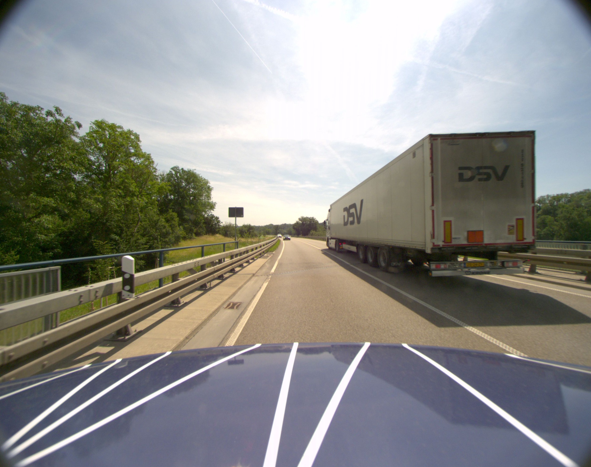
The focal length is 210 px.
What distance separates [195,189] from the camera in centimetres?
6373

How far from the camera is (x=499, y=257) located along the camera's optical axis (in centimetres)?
372

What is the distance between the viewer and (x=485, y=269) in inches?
162

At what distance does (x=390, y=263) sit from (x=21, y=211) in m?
34.0

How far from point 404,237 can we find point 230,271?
557 cm

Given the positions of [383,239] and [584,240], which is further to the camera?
[383,239]

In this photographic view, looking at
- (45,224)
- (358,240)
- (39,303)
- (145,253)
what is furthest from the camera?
(145,253)

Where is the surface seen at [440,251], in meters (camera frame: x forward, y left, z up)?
(4.84, -3.35, -0.43)

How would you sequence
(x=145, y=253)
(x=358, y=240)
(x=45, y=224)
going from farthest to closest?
1. (x=145, y=253)
2. (x=45, y=224)
3. (x=358, y=240)

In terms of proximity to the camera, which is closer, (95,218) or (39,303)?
(39,303)

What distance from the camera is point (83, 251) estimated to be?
84.7ft

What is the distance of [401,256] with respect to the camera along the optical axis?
6.54 meters

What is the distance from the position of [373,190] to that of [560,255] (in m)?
5.57

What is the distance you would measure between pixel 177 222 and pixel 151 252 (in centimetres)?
1794

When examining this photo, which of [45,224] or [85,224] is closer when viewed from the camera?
[45,224]

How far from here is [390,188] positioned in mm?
7148

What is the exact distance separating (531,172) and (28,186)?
30.2m

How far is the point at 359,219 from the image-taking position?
10618mm

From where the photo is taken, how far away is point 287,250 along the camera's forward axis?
20599 millimetres

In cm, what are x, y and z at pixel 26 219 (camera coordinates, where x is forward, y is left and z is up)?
(1801, 2272, 114)

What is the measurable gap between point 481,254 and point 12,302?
6816 mm

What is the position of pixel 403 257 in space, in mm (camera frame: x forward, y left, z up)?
(6662, -3408, -767)

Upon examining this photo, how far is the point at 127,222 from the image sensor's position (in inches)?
1167
